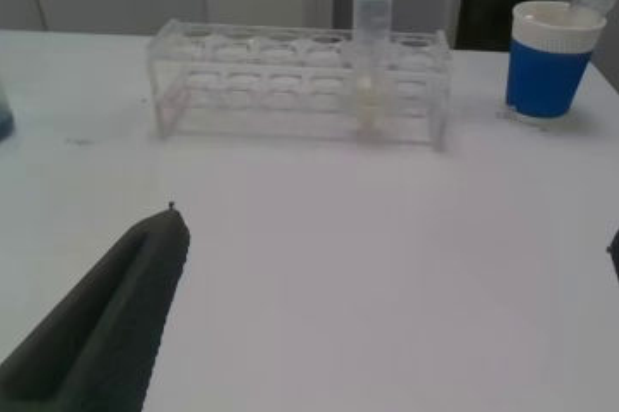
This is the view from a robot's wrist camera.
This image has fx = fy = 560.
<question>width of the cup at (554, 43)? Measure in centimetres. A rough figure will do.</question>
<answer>7 cm.</answer>
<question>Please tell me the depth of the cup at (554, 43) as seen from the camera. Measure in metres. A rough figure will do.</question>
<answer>0.46 m.</answer>
